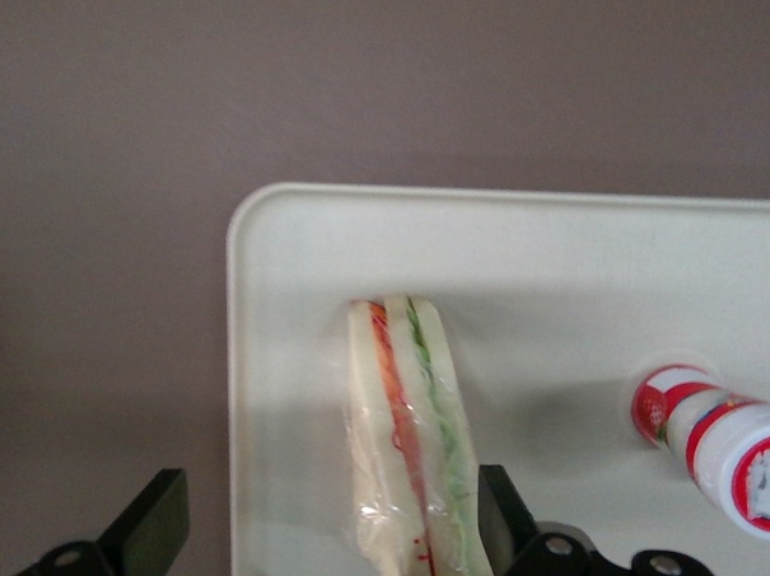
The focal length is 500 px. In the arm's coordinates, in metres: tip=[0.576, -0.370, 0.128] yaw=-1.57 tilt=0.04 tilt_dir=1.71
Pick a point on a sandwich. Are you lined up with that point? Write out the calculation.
Sandwich: at (410, 454)
Where the gripper would land: (348, 369)
Gap right in the image ~ 0.029 m
Gap up in the image ~ -0.026 m
Image right, in the arm's axes = (cos(yaw), sin(yaw)) = (cos(-1.57), sin(-1.57)) = (0.001, -1.000)
Image up, in the arm's axes = (-sin(yaw), cos(yaw)) = (1.000, 0.001)
Move = gap right * image right + gap up * image up = 0.029 * (0.001, -1.000) + (-0.026) * (1.000, 0.001) = (-0.026, -0.029) m
New position = tip + move = (0.576, -0.370) + (-0.026, -0.029) = (0.550, -0.399) m
Distance to move = sqrt((-0.026)**2 + (-0.029)**2) = 0.039 m
Lined up (within 0.02 m)? 0.039 >= 0.02, so no
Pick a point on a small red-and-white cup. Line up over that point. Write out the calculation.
Small red-and-white cup: at (710, 441)
Where the gripper would land: (348, 369)
Gap right in the image ~ 0.160 m
Gap up in the image ~ -0.023 m
Image right, in the arm's axes = (cos(yaw), sin(yaw)) = (cos(-1.57), sin(-1.57)) = (0.001, -1.000)
Image up, in the arm's axes = (-sin(yaw), cos(yaw)) = (1.000, 0.001)
Move = gap right * image right + gap up * image up = 0.160 * (0.001, -1.000) + (-0.023) * (1.000, 0.001) = (-0.023, -0.160) m
New position = tip + move = (0.576, -0.370) + (-0.023, -0.160) = (0.553, -0.530) m
Distance to move = sqrt((-0.023)**2 + (-0.160)**2) = 0.162 m
Lined up before the move (within 0.02 m)? 0.162 >= 0.02, so no
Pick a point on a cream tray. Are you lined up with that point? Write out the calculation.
Cream tray: at (555, 254)
Where the gripper would land: (348, 369)
Gap right in the image ~ 0.112 m
Gap up in the image ~ 0.053 m
Image right, in the arm's axes = (cos(yaw), sin(yaw)) = (cos(-1.57), sin(-1.57)) = (0.001, -1.000)
Image up, in the arm's axes = (-sin(yaw), cos(yaw)) = (1.000, 0.001)
Move = gap right * image right + gap up * image up = 0.112 * (0.001, -1.000) + 0.053 * (1.000, 0.001) = (0.053, -0.112) m
New position = tip + move = (0.576, -0.370) + (0.053, -0.112) = (0.629, -0.482) m
Distance to move = sqrt(0.053**2 + (-0.112)**2) = 0.124 m
Lined up (within 0.02 m)? 0.124 >= 0.02, so no
